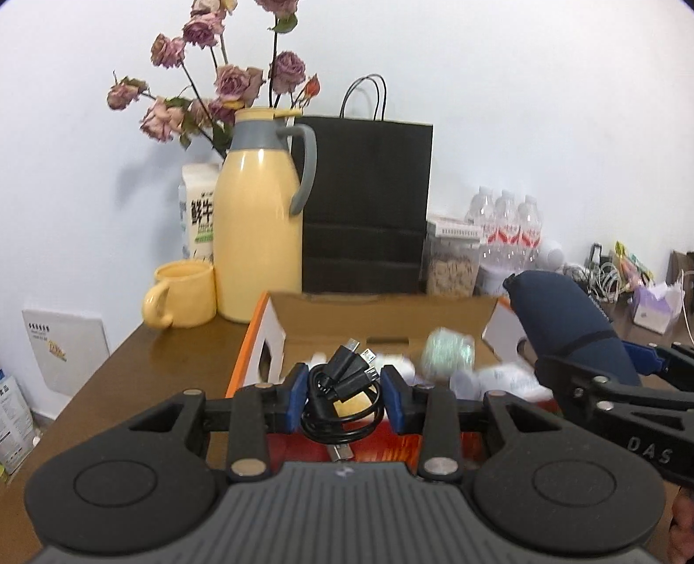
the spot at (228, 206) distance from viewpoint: 43.0 centimeters
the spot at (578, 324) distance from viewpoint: 16.1 centimeters
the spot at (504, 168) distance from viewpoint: 67.4 centimeters
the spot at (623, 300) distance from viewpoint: 67.5 centimeters
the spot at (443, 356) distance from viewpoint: 33.0 centimeters
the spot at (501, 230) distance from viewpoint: 67.4 centimeters
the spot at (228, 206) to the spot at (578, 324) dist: 42.7 centimeters
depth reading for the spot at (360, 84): 60.3 centimeters
